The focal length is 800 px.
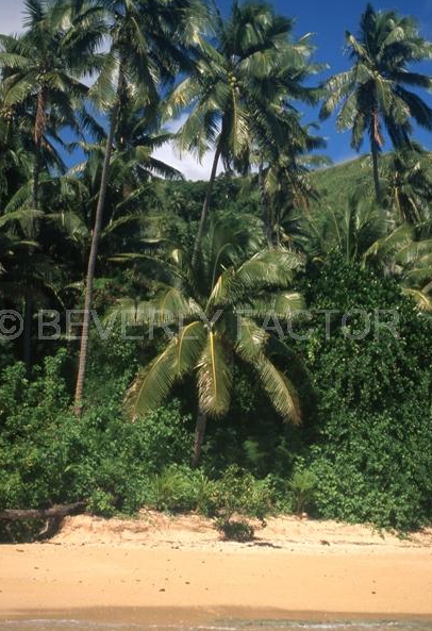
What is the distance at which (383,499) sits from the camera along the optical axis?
17021 millimetres

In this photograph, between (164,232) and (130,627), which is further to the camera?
(164,232)

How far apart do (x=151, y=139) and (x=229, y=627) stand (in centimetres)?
2266

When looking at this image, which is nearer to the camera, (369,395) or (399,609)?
(399,609)

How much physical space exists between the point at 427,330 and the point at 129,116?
1357cm

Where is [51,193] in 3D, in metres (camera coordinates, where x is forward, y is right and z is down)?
(26.13, -5.36, -3.99)

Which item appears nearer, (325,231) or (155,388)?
(155,388)

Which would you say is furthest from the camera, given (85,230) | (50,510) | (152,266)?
(85,230)

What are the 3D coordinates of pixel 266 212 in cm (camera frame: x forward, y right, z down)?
(3012, 189, -387)

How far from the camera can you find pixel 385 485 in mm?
17291

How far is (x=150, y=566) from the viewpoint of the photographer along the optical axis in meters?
13.3

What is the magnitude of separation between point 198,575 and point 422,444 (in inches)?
280

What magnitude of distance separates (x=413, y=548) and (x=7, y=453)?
26.6 feet

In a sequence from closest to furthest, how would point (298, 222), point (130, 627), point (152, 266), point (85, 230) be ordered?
1. point (130, 627)
2. point (152, 266)
3. point (85, 230)
4. point (298, 222)

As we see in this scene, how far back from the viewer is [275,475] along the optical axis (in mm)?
17645

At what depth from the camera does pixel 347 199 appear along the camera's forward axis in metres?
24.4

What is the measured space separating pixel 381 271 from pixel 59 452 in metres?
12.4

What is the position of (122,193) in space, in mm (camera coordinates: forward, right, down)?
(25869, -3001, -3943)

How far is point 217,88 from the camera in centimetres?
2274

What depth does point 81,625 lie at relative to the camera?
33.9ft

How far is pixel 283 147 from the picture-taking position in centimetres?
2583

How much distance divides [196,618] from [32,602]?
2306mm

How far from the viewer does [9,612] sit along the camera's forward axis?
10.7 meters
